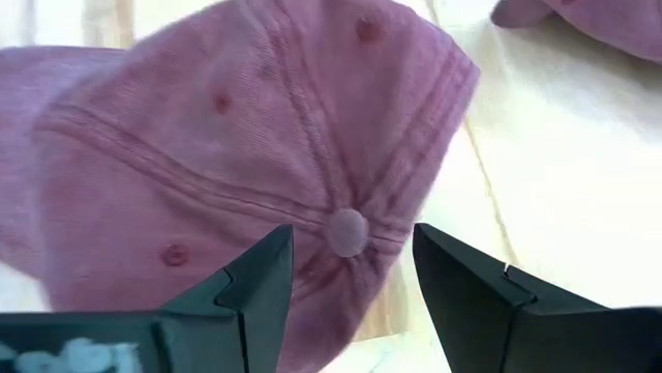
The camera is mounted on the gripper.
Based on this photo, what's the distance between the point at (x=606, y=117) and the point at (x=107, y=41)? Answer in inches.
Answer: around 12.0 inches
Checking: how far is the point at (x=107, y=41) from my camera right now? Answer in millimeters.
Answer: around 214 millimeters
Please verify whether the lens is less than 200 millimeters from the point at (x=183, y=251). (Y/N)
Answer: Y
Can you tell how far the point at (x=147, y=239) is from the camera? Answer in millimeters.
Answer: around 114 millimeters
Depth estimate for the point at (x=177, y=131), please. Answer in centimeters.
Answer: around 11.7 centimeters
